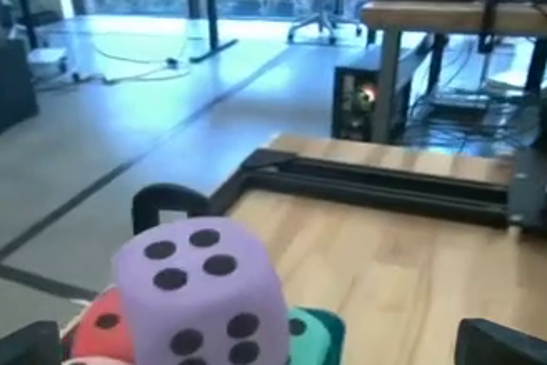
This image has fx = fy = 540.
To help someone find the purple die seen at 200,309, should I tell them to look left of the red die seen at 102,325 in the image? No
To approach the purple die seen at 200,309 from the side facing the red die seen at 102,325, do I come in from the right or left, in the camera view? Left
